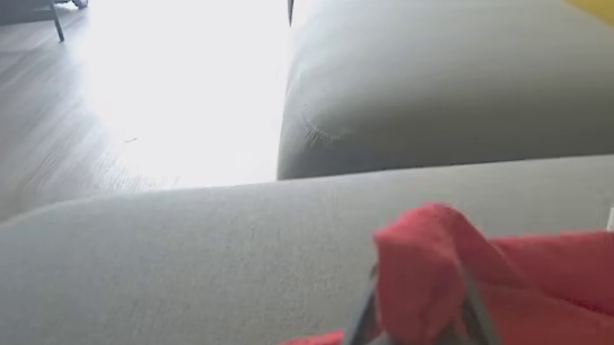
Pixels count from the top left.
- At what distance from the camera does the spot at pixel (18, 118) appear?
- 162.5 centimetres or so.
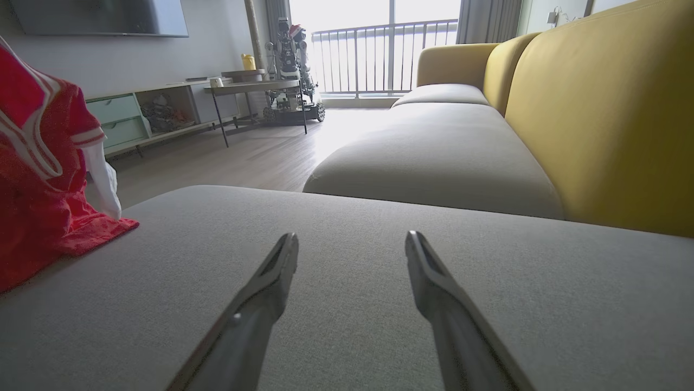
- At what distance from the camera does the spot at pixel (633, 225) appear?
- 40.8 centimetres or so.
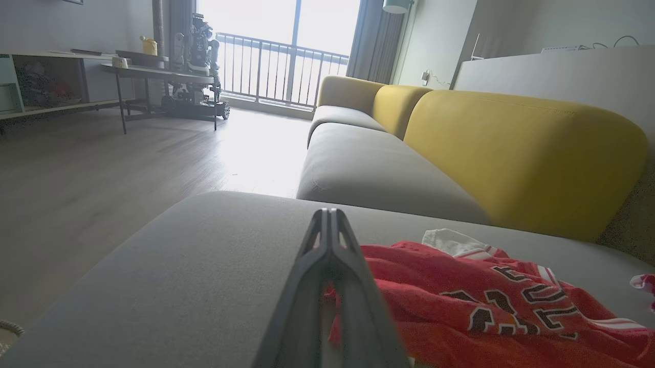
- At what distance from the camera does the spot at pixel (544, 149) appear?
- 63.7 centimetres or so.
